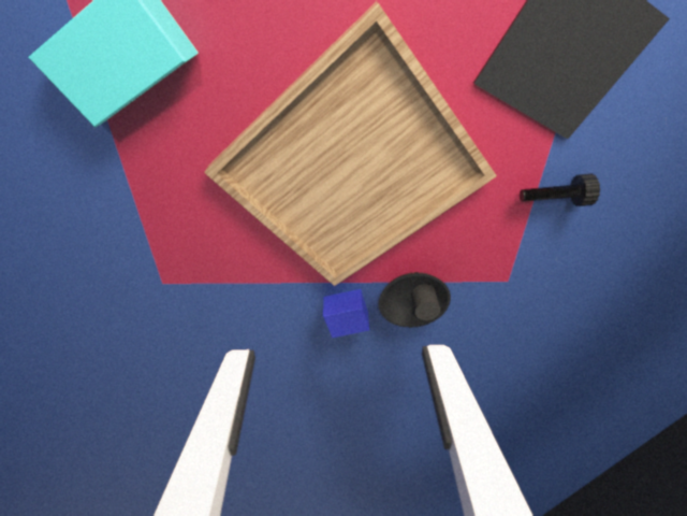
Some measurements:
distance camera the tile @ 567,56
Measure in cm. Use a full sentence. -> In this image, the depth of the tile @ 567,56 is roughly 30.7 centimeters.
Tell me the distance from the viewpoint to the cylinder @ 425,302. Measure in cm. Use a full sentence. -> The distance from the camera to the cylinder @ 425,302 comes out to 41.3 centimeters.
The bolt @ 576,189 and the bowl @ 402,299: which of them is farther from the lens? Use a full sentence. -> Seen from the camera, of the bolt @ 576,189 and the bowl @ 402,299 the further one is the bowl.
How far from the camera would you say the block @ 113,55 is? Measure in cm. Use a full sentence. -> Relative to the camera, the block @ 113,55 sits at a depth of 27.6 centimeters.
